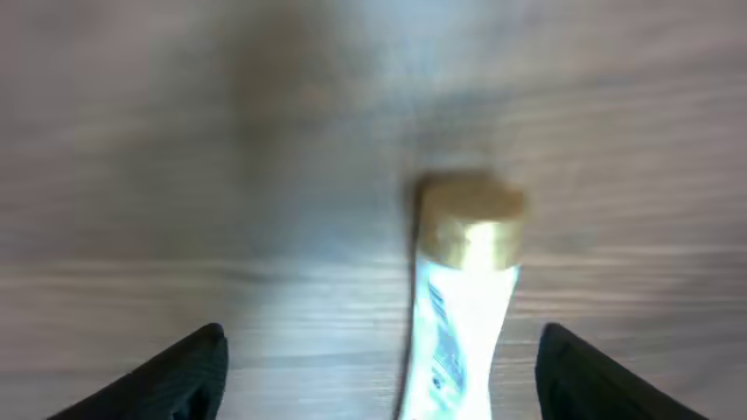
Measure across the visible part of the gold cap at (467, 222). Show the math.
Real size ≈ 4.4 cm
Edge pixels: (420, 222), (521, 222)
Size in the image = 521 - 420 = 101 px
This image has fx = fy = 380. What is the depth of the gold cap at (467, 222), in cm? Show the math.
Distance = focal length · real size / size in the image = 380 · 4.4 / 101 = 16.6 cm
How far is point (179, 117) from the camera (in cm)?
17.4
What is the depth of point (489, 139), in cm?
19.2
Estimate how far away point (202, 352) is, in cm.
8.4
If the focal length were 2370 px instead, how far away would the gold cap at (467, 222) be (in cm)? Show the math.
Distance = focal length · real size / size in the image = 2370 · 4.4 / 101 = 103.2 cm
